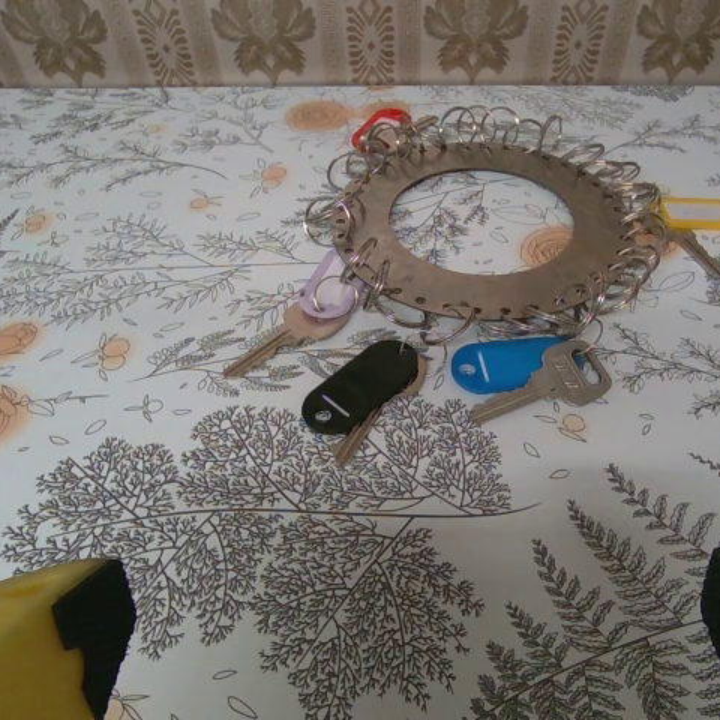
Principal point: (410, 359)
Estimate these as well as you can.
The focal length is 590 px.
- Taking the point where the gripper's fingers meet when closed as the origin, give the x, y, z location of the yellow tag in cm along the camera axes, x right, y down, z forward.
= (13.2, -10.6, 18.9)
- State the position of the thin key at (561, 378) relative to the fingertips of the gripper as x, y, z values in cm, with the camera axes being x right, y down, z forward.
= (5.4, -2.9, 12.0)
